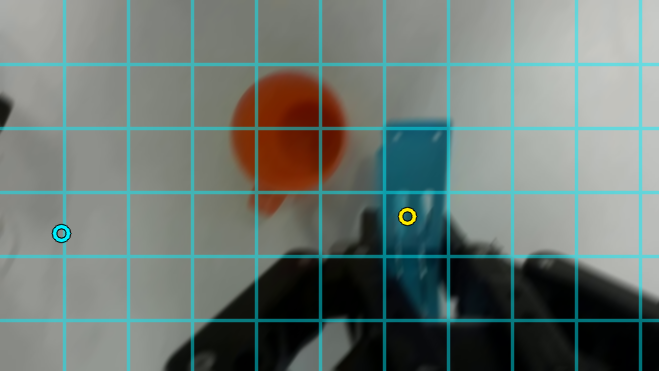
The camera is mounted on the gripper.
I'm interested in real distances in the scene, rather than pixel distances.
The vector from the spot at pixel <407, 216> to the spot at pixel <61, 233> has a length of 10 inches.
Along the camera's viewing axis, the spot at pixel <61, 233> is 11 inches out.
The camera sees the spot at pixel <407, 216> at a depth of 6 inches.
